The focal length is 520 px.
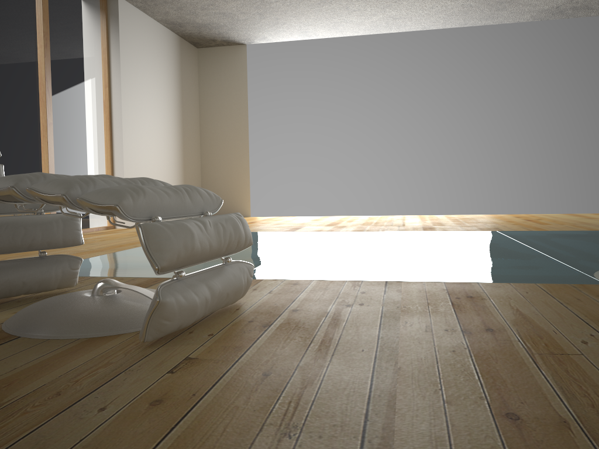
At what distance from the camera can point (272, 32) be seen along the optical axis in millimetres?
6810

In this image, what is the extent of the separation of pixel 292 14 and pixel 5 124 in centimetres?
344

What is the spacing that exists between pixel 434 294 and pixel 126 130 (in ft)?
15.0

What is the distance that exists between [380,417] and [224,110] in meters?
6.94

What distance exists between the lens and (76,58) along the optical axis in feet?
16.3

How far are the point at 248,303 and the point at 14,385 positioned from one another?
0.80 m

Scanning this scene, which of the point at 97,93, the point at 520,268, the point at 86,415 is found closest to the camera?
the point at 86,415

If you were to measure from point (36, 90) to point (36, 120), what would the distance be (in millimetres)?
256

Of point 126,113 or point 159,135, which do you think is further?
point 159,135

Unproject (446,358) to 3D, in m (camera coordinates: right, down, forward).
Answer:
(0.32, 0.32, 1.13)

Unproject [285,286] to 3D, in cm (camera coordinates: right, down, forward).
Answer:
(-5, 30, 201)

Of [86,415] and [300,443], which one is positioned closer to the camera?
[300,443]

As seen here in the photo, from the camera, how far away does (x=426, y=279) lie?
2087 mm

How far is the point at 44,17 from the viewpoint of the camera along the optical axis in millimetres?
4512

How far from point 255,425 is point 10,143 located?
4083mm

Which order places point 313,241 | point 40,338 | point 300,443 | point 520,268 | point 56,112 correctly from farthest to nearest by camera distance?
point 56,112
point 313,241
point 520,268
point 40,338
point 300,443

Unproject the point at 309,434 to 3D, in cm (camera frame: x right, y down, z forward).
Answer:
(2, 34, 79)

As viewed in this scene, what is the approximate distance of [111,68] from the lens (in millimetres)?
5485

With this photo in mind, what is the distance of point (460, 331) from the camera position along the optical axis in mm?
1330

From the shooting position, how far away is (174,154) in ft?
21.9

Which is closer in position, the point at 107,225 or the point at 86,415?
the point at 86,415

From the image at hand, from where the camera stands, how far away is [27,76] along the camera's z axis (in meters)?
4.33

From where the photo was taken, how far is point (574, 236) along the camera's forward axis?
3.70 meters
